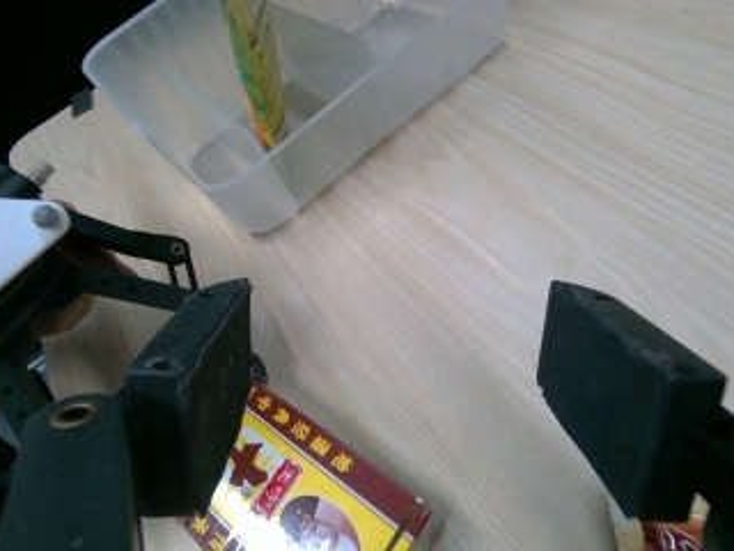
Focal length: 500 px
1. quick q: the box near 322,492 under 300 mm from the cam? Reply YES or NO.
YES.
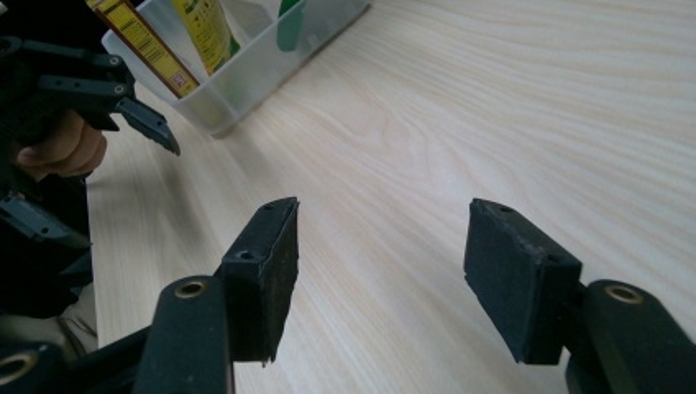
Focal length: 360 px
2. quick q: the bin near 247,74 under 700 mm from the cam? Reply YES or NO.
YES.
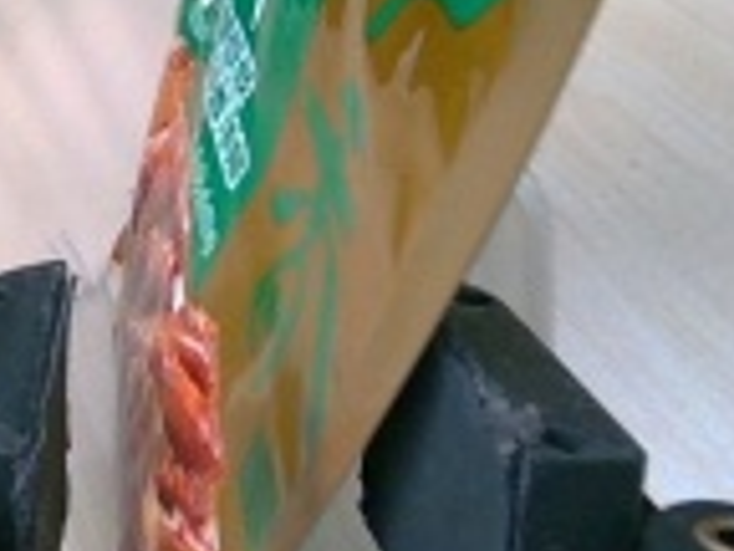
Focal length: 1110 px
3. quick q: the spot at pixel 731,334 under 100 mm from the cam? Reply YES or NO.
NO.
